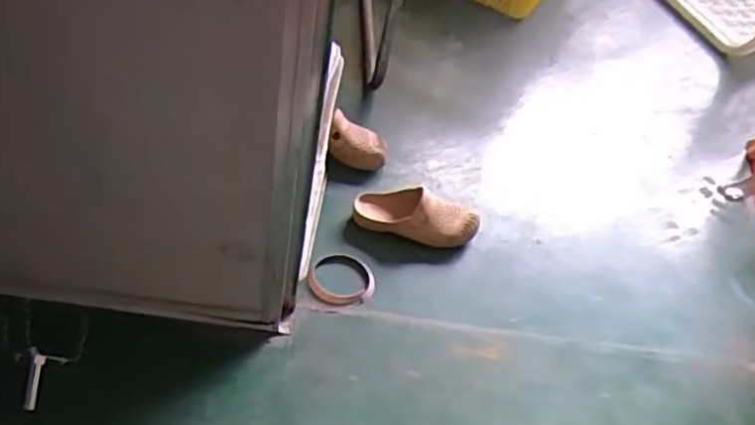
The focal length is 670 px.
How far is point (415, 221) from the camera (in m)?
1.225
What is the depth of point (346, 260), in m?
1.183
